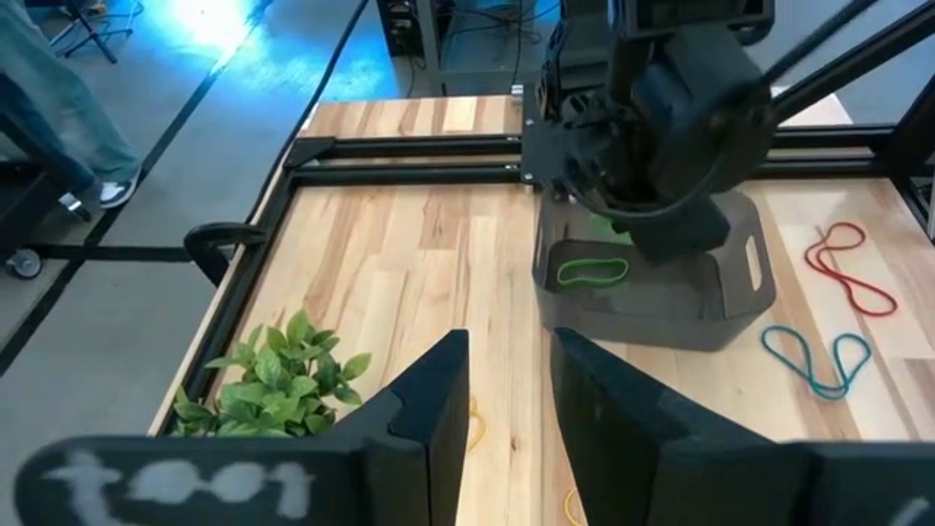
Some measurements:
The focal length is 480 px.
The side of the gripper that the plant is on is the left.
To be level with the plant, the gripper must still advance 5.3 inches.
